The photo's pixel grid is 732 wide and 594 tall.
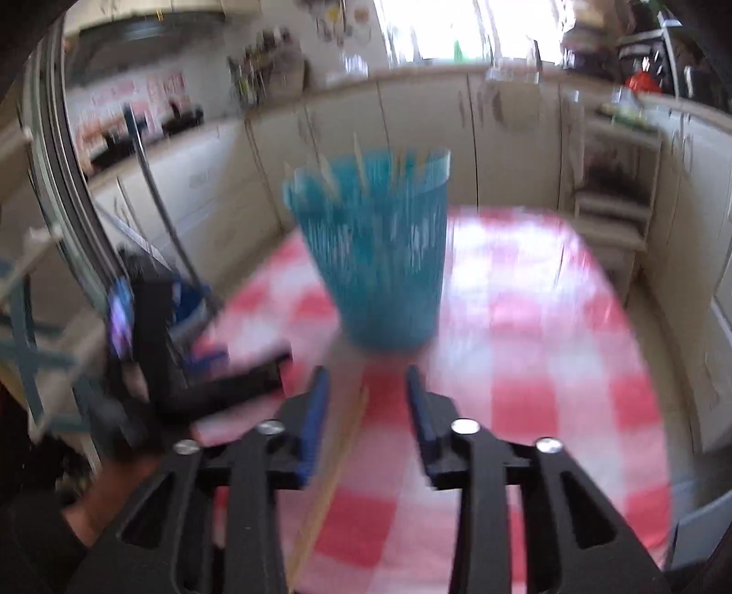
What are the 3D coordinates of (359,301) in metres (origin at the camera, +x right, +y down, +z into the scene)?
(-0.007, -0.004, 0.219)

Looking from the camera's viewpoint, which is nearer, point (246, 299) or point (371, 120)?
point (246, 299)

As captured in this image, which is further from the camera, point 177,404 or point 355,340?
point 355,340

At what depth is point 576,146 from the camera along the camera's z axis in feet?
2.155

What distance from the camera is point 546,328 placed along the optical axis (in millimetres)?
243

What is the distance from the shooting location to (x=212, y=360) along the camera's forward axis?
251mm

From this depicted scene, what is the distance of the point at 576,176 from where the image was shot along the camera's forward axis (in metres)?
0.756

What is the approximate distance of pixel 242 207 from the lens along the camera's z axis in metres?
1.297

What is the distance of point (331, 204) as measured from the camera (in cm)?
16.2

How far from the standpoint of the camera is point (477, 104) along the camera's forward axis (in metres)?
0.818

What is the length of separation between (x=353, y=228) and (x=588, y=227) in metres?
0.911

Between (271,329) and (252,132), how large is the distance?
1.404 meters

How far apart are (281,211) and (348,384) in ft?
4.923

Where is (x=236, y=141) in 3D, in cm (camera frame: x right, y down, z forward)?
(-67.7, -84.3, 115.1)

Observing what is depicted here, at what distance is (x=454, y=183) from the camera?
3.573 ft

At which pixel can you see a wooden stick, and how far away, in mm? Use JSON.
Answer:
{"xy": [334, 475], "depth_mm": 178}

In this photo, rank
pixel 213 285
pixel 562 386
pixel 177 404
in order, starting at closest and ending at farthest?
pixel 177 404
pixel 562 386
pixel 213 285

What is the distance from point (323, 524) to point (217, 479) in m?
0.129

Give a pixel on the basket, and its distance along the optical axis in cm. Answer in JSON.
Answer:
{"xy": [379, 256], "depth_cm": 18.6}
